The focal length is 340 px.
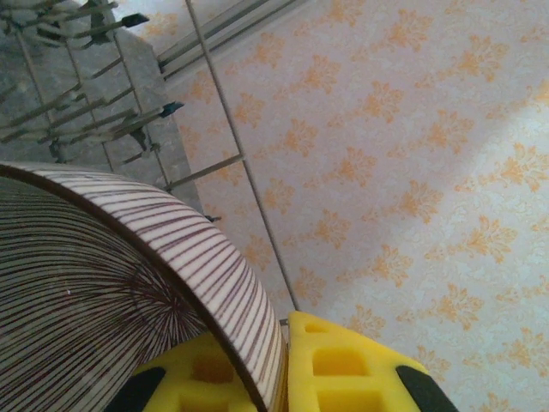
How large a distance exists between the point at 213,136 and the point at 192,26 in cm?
16.6

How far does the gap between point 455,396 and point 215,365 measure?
488mm

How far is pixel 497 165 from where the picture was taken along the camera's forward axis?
404mm

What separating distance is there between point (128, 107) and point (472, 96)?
1.402 feet

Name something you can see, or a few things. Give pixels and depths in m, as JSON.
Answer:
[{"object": "brown-striped bowl", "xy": [103, 283], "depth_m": 0.116}]

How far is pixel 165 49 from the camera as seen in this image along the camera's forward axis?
1.743 ft

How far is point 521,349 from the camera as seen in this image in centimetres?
40.3

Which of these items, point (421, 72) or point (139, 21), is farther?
point (421, 72)

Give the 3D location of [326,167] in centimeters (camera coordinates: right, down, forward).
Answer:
(6.9, -5.1, 48.2)

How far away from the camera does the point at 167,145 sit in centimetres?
46.5

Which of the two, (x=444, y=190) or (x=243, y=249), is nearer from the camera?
(x=444, y=190)

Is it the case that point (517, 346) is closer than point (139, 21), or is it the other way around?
point (139, 21)

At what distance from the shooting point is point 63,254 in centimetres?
10.6

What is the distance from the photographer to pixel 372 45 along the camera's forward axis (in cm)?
45.1

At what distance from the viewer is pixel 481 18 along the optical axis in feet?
1.324

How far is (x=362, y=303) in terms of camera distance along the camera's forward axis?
47.1cm

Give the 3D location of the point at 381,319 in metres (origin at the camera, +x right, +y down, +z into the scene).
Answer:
(0.143, 0.161, 0.462)

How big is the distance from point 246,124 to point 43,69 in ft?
0.886
